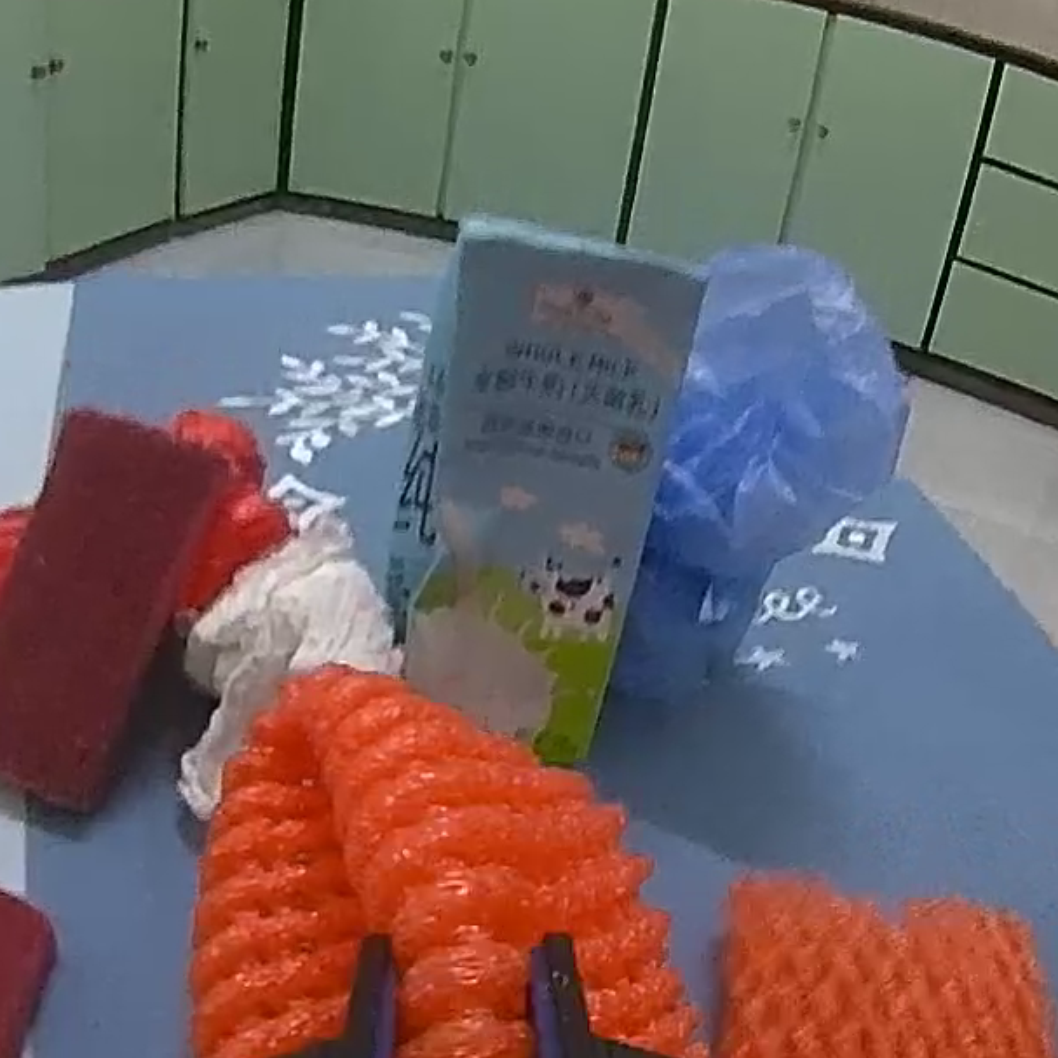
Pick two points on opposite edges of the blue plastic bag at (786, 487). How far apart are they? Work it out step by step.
True span ~ 4.3 cm
Edge pixels: (664, 459), (858, 504)
Apparent span = sqrt((858 - 664)**2 + (504 - 459)**2) = 199 px
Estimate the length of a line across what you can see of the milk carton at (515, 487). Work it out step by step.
True span ~ 5.3 cm
Edge pixels: (407, 462), (649, 519)
Apparent span = sqrt((649 - 407)**2 + (519 - 462)**2) = 249 px
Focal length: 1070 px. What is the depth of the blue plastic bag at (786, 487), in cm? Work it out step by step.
Depth = focal length * true span / apparent span = 1070 * 4.3 / 199 = 23.1 cm
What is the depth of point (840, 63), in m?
1.836
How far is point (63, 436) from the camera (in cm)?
22.8
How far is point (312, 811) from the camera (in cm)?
14.4
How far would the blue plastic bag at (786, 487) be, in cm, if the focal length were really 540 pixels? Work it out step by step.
Depth = focal length * true span / apparent span = 540 * 4.3 / 199 = 11.7 cm
